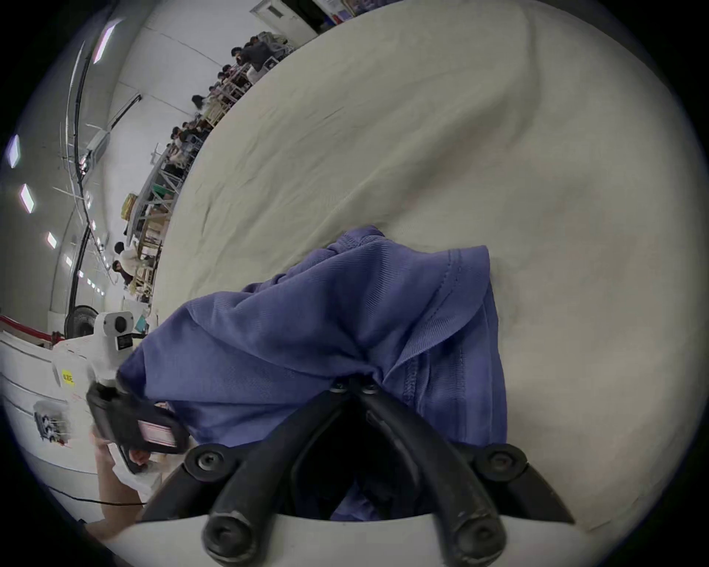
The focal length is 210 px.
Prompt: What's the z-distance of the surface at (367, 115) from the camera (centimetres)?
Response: 14.9 centimetres

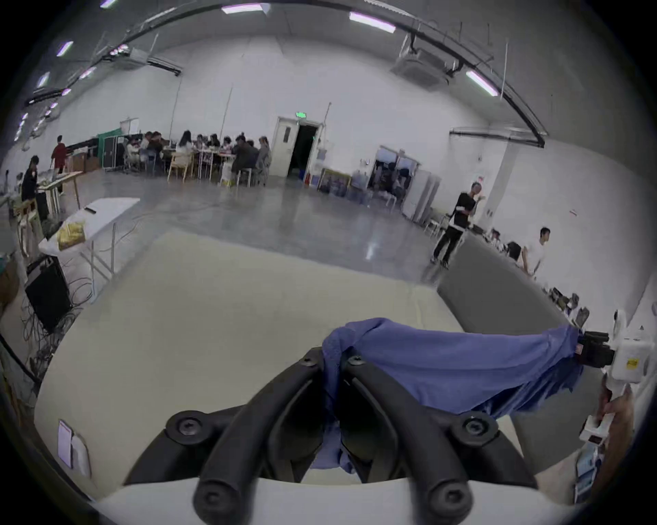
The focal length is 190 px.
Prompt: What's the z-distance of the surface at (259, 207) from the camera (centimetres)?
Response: 322.3 centimetres

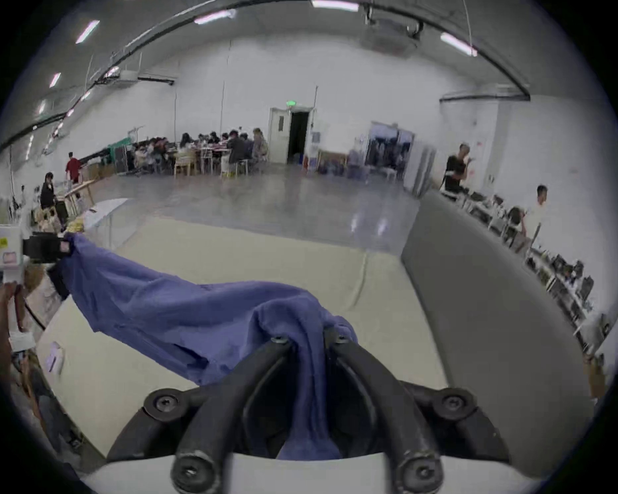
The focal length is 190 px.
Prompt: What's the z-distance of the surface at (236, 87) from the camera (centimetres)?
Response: 480.9 centimetres

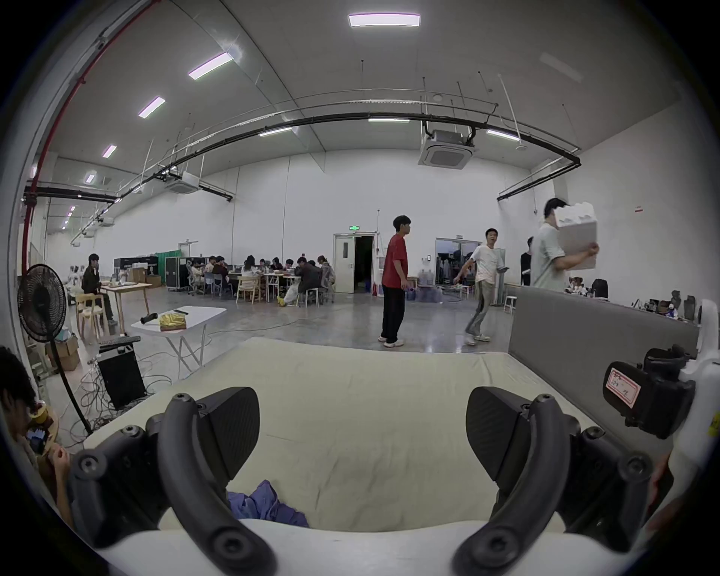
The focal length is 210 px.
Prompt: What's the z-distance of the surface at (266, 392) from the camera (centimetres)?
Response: 84.9 centimetres

